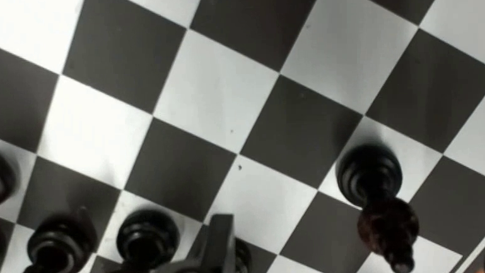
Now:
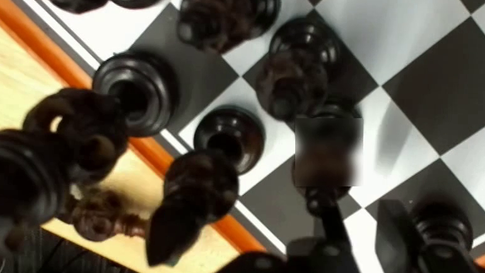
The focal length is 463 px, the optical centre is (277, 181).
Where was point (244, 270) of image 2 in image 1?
on the gripper
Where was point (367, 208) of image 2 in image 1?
out of view
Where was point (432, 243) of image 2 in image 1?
on the gripper
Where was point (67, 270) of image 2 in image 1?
out of view
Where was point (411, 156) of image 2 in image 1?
out of view
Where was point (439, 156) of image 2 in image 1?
out of view
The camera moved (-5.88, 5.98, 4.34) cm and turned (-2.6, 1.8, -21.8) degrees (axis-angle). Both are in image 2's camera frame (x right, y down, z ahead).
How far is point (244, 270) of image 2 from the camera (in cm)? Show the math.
Same point in image 1: it moves with the camera, so can't triangulate
Estimated depth ≈ 11.5 cm
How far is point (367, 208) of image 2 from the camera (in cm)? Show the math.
Same point in image 1: out of view, so can't triangulate
Estimated depth ≈ 21.0 cm
